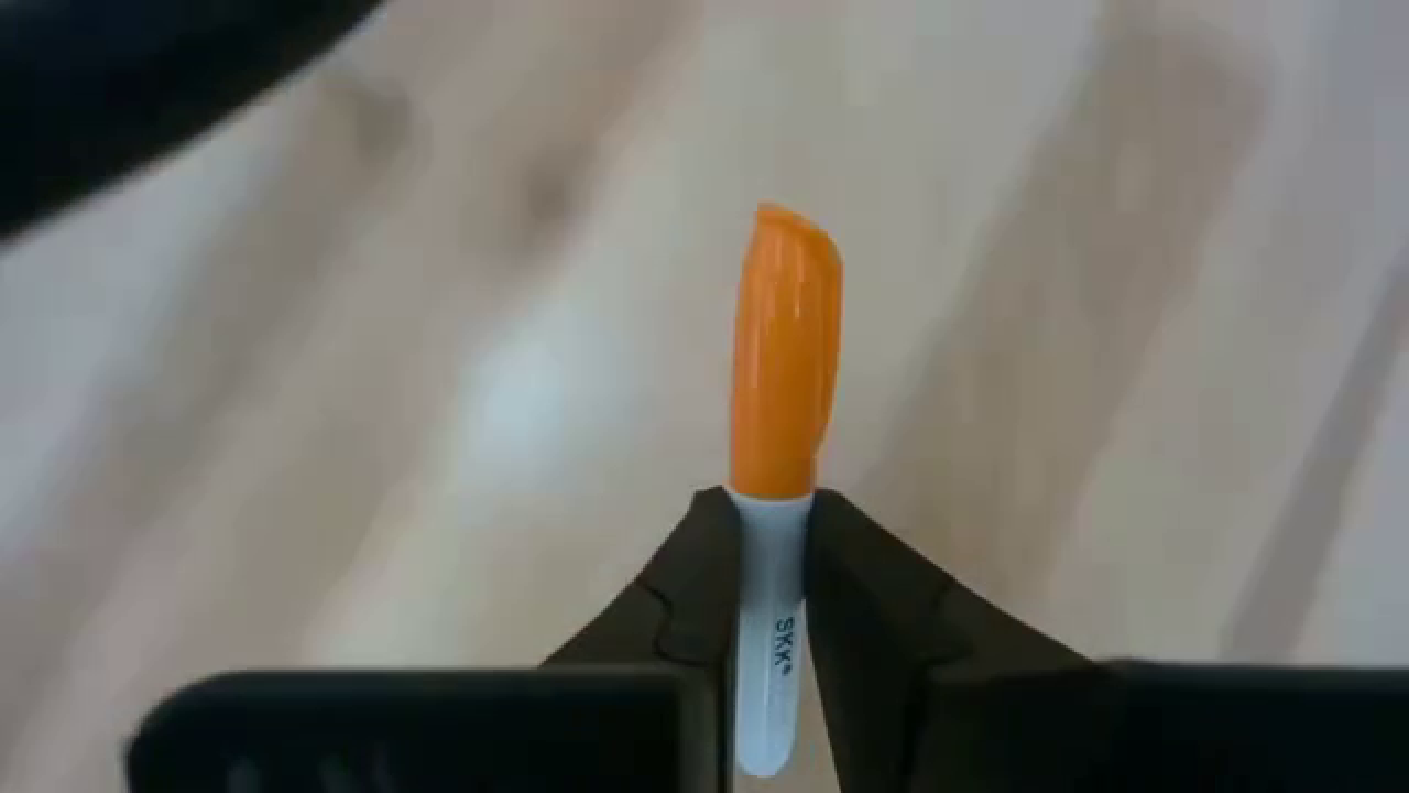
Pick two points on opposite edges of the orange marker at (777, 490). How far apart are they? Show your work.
True size ≈ 1.1 cm
Opposite edges: (730, 488), (811, 493)
Apparent size = √((811 - 730)² + (493 - 488)²) = 81 px
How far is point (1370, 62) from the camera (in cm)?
17.1
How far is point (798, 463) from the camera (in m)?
0.092
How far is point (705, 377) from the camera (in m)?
0.160
